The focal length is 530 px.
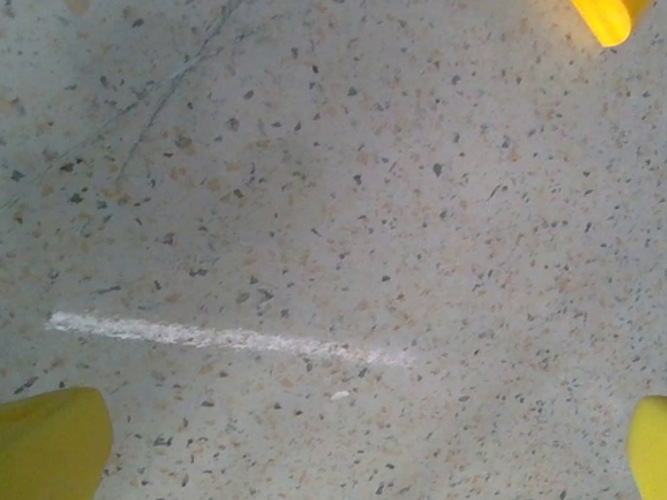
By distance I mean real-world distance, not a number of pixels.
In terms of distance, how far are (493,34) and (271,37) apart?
71 millimetres

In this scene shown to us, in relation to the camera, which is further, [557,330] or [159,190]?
[557,330]

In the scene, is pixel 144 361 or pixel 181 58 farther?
pixel 144 361

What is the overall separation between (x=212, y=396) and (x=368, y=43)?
0.388 feet

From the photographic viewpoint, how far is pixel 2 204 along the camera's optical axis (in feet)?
0.439

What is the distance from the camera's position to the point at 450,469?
21.4cm

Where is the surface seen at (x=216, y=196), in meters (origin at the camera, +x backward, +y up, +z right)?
(-0.150, 0.015, -0.033)

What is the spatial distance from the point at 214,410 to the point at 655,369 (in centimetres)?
20.0

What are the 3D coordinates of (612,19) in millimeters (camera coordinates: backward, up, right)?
(-159, 73, 89)

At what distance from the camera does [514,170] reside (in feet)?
0.588

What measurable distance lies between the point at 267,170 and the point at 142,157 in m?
0.034

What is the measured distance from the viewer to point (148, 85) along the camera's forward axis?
135mm

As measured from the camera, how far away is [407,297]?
181mm

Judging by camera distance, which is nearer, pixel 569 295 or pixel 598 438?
pixel 569 295

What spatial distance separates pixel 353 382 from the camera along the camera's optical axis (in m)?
0.185

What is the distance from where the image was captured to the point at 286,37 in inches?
5.59

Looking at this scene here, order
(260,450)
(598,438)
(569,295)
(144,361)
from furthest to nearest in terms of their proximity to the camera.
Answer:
(598,438) → (569,295) → (260,450) → (144,361)

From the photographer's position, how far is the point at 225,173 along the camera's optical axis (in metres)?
0.149

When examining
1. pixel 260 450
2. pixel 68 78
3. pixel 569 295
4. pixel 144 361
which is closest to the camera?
pixel 68 78

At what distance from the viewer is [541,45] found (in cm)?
16.7

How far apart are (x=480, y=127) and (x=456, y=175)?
0.058ft

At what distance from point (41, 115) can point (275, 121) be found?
5.8cm

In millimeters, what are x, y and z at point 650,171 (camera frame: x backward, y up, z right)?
(-200, 31, 126)
